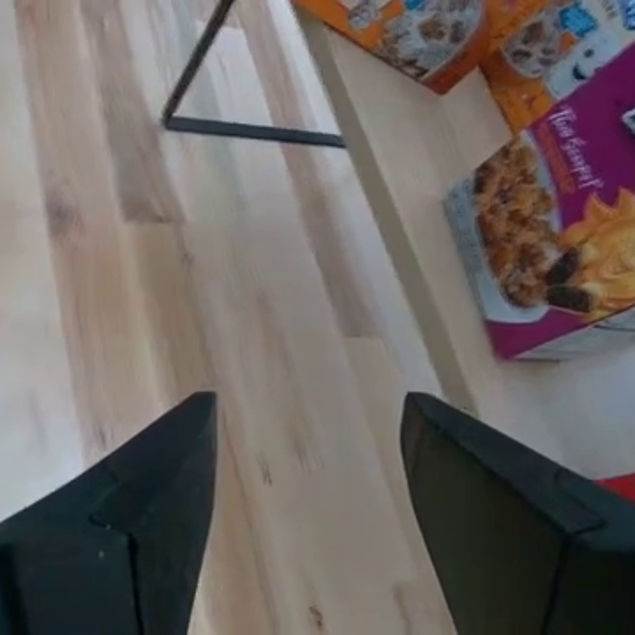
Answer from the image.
In the plane at right angles to the fingers, the tool must move to align with the magenta Raisin Bran cereal box at x=634, y=214 by 10.1 centimetres right and 2.6 centimetres up.
Projected onto the approach axis, the distance from the fingertips to the magenta Raisin Bran cereal box at x=634, y=214 comes to 7.3 centimetres.
